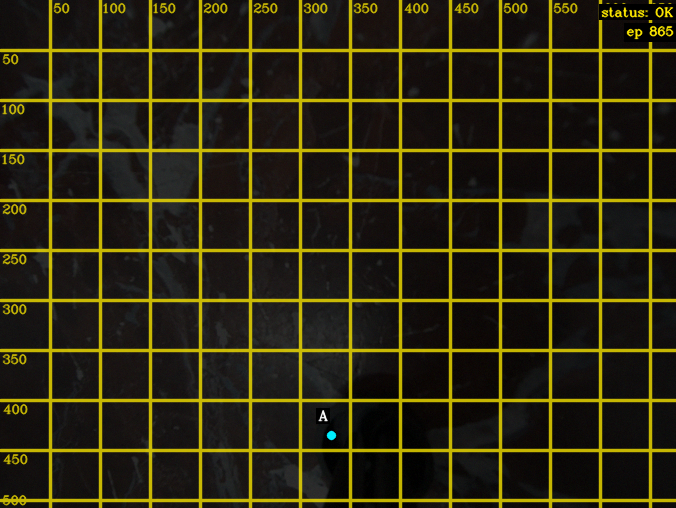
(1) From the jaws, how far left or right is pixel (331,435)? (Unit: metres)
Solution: Left: 0.012 meters
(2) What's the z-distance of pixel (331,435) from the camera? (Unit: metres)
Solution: About 0.101 meters
